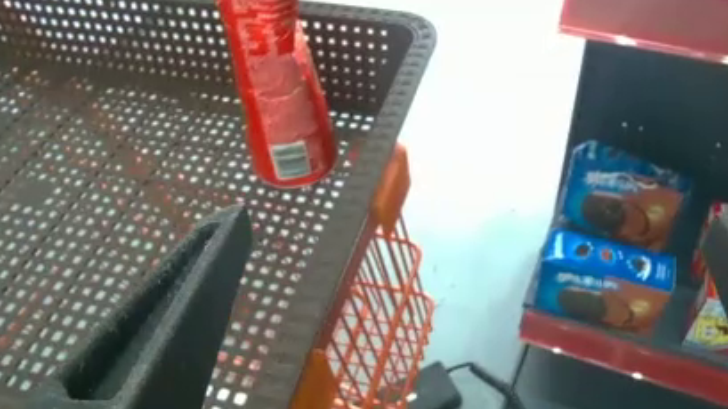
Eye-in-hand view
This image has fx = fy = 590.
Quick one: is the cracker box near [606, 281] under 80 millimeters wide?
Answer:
no
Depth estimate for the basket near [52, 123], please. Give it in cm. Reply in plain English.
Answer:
From where the picture was taken, the basket near [52, 123] is about 48.6 centimeters away.
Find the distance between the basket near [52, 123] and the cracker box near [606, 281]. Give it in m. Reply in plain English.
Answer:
The segment joining the basket near [52, 123] and the cracker box near [606, 281] has a length of 0.552 meters.
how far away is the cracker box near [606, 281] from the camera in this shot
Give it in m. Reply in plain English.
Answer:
In this image, the depth of the cracker box near [606, 281] is roughly 0.654 meters.
